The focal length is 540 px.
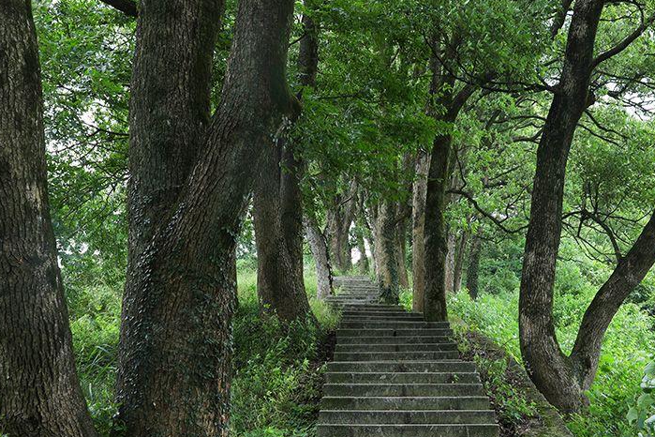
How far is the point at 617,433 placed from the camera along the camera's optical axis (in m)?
6.87

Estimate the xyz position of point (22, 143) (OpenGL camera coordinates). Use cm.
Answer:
(-203, 48, -378)

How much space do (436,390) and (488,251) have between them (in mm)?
24240

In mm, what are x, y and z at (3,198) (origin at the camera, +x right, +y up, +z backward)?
(-2100, 114, -3659)

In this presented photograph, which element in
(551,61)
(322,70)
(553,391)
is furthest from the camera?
(322,70)

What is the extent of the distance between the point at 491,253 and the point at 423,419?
2527 centimetres

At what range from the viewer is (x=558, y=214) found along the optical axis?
26.2 ft

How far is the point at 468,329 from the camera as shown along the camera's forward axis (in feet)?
36.5

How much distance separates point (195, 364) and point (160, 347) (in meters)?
0.31

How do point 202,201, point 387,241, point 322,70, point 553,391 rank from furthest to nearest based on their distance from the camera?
1. point 387,241
2. point 322,70
3. point 553,391
4. point 202,201

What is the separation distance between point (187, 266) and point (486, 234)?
671 inches

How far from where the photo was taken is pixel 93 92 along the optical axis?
8.71 meters

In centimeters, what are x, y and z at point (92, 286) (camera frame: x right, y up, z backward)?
(-549, -164, -1286)

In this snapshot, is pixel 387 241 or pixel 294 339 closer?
pixel 294 339

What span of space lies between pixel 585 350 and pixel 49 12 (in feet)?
32.6

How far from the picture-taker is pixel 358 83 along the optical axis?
10.5 m

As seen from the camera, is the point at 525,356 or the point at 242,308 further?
the point at 242,308

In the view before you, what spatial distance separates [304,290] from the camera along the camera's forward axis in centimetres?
1017

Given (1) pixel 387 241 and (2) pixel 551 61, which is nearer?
(2) pixel 551 61

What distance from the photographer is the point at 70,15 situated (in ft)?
30.3

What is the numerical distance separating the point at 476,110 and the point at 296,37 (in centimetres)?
669

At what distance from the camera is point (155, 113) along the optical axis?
493 cm

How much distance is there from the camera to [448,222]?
1609cm
